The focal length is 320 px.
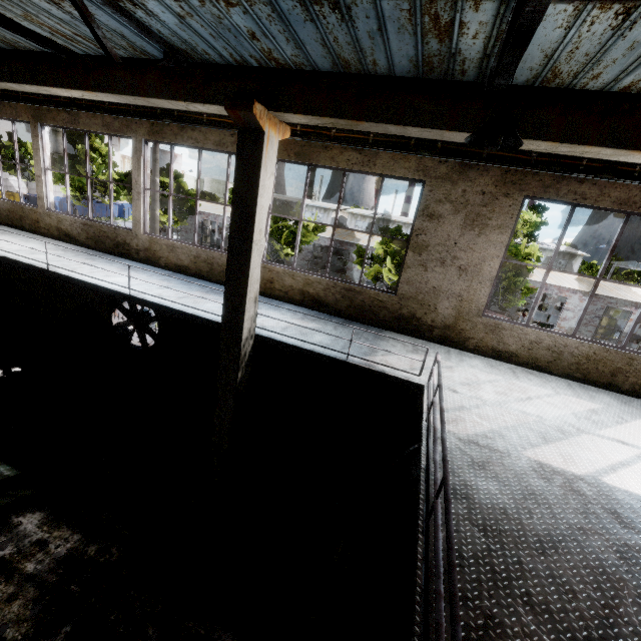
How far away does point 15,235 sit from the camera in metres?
10.6

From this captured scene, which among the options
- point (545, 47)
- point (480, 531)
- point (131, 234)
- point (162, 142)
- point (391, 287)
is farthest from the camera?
point (391, 287)

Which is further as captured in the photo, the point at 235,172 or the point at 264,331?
the point at 264,331

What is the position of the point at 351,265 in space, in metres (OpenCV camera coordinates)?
(2.84, -5.07, 29.75)

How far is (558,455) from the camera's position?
14.1ft

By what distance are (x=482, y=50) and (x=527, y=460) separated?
6.38 metres

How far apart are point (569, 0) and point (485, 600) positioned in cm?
655

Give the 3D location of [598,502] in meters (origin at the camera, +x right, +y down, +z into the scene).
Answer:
(3.11, 2.04, 3.59)

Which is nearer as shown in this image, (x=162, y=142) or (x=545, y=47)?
(x=545, y=47)

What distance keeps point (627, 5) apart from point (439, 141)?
3059 millimetres

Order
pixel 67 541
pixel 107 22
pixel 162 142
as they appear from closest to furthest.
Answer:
1. pixel 67 541
2. pixel 107 22
3. pixel 162 142

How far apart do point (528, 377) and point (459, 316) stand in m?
1.87

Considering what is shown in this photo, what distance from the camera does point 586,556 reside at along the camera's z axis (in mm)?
2898

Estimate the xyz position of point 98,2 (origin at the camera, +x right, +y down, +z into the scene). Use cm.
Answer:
(-405, -581, 586)

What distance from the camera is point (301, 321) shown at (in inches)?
301

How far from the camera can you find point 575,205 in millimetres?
6363

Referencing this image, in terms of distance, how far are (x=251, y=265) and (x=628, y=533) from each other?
5.75 meters

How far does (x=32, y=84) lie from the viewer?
5.95 metres

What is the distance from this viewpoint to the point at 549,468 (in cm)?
401

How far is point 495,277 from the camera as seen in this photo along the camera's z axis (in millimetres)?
7125

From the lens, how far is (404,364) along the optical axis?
6297mm

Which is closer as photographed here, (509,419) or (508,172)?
(509,419)

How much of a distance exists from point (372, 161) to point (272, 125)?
3048 millimetres
